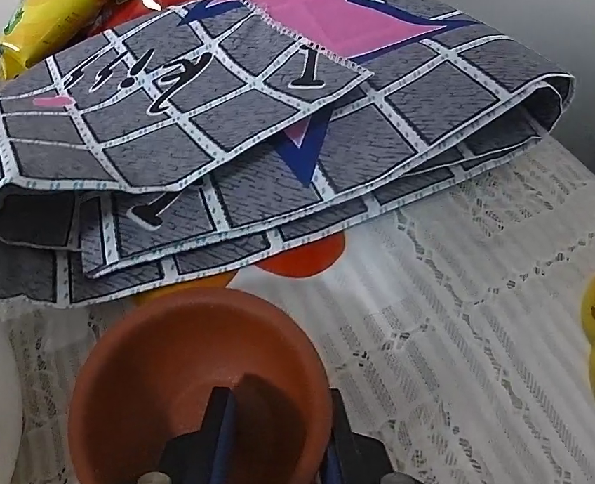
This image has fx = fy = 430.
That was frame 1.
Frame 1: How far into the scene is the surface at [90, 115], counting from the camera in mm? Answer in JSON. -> {"value_mm": 181}
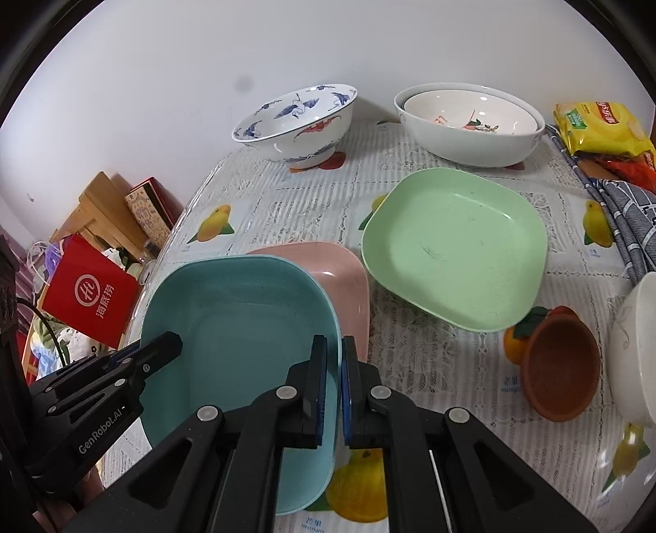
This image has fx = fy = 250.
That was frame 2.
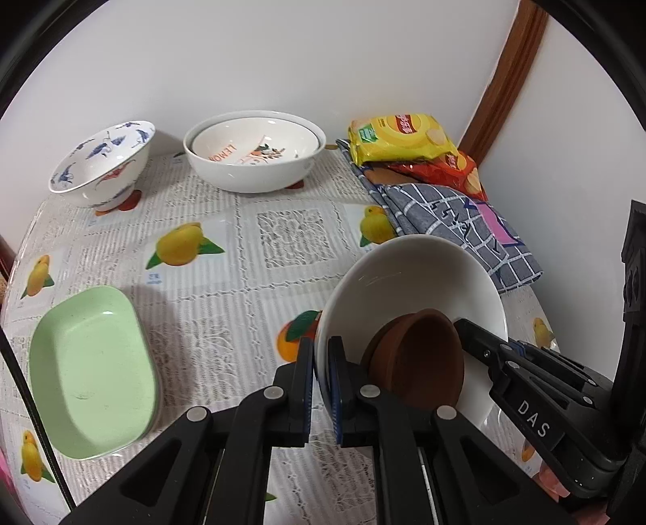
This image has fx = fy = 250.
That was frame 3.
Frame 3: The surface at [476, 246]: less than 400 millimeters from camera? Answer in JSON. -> {"value": true}
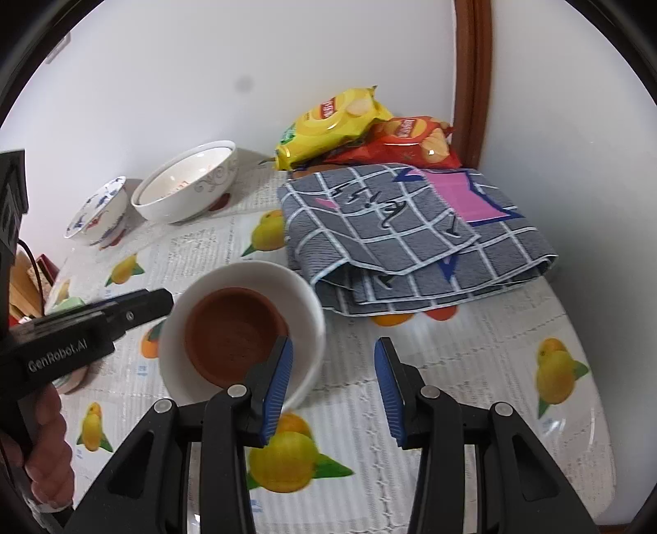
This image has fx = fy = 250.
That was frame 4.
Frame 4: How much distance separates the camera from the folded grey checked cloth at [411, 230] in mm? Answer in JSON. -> {"value_mm": 234}
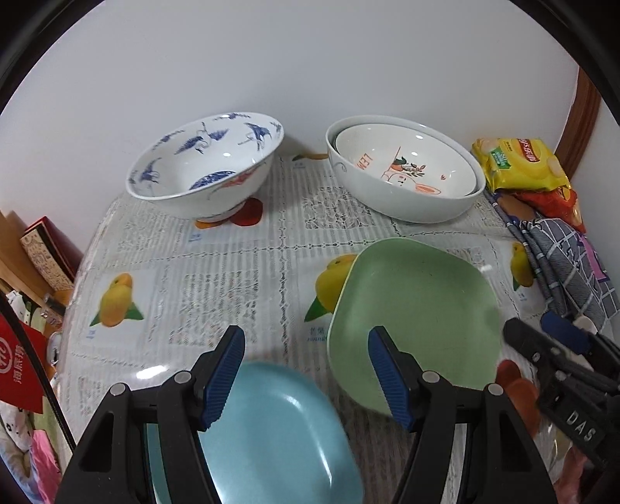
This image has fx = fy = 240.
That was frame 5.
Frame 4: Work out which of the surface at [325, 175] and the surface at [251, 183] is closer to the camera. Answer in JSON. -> {"value": "surface at [325, 175]"}
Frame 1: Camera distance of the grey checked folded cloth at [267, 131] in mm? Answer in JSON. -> {"value_mm": 158}
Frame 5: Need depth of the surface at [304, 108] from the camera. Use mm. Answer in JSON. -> {"value_mm": 274}
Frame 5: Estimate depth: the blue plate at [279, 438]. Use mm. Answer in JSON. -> {"value_mm": 126}
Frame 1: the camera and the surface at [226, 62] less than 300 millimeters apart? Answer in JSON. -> {"value": true}
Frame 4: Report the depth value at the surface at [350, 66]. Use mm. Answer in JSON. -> {"value_mm": 325}
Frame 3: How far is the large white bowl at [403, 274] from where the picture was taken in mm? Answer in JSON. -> {"value_mm": 144}
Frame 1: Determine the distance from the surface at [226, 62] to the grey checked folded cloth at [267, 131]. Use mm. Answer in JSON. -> {"value_mm": 68}
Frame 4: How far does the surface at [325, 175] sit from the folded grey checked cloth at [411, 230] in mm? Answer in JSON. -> {"value_mm": 121}
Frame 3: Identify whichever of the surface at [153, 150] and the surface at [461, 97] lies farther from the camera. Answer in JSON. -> {"value": "surface at [461, 97]"}
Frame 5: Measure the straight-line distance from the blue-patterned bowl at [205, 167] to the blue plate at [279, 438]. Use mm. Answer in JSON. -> {"value_mm": 312}
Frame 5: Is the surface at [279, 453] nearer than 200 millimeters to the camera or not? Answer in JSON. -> {"value": true}
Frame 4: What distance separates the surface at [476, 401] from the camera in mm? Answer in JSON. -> {"value_mm": 156}
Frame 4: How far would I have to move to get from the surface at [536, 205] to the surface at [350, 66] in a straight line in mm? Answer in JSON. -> {"value_mm": 402}
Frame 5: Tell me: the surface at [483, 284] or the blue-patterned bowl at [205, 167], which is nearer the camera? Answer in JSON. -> {"value": "surface at [483, 284]"}
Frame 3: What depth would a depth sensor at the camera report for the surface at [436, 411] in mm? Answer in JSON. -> {"value_mm": 66}
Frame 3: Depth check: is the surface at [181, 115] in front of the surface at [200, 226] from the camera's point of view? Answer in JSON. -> {"value": false}
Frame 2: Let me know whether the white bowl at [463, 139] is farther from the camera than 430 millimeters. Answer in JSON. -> {"value": false}
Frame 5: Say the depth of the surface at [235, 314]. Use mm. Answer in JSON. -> {"value_mm": 192}
